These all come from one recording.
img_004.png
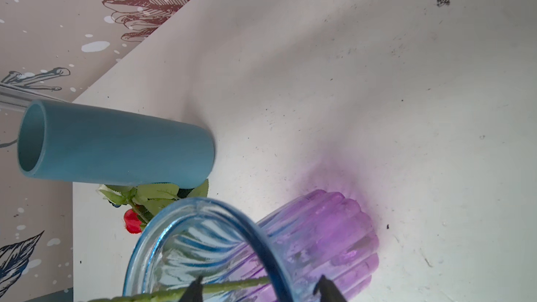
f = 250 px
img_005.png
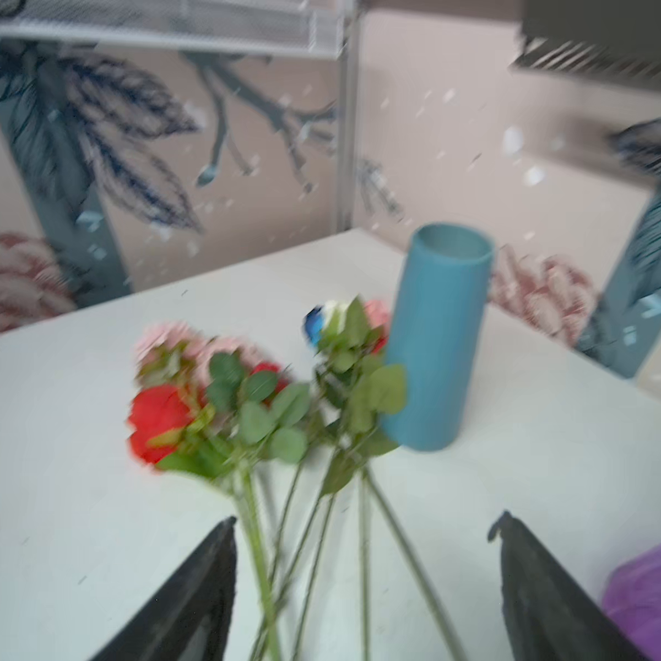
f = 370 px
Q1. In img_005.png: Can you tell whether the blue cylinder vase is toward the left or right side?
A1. right

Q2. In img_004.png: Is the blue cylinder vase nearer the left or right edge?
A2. left

